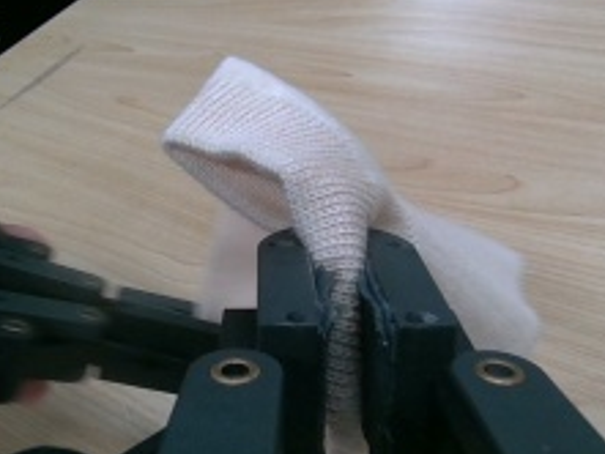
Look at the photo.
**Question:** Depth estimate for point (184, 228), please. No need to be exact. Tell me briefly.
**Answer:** Relative to the camera, point (184, 228) sits at a depth of 29 centimeters.

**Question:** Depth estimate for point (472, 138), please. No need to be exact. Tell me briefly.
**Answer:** Relative to the camera, point (472, 138) sits at a depth of 29 centimeters.

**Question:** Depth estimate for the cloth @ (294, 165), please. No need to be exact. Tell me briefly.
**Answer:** Relative to the camera, the cloth @ (294, 165) sits at a depth of 10 centimeters.

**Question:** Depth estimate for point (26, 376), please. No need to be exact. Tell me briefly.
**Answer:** Relative to the camera, point (26, 376) sits at a depth of 15 centimeters.

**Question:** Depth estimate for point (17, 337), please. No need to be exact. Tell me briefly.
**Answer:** Relative to the camera, point (17, 337) sits at a depth of 14 centimeters.

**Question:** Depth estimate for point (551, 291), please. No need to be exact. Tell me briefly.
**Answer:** Relative to the camera, point (551, 291) sits at a depth of 22 centimeters.

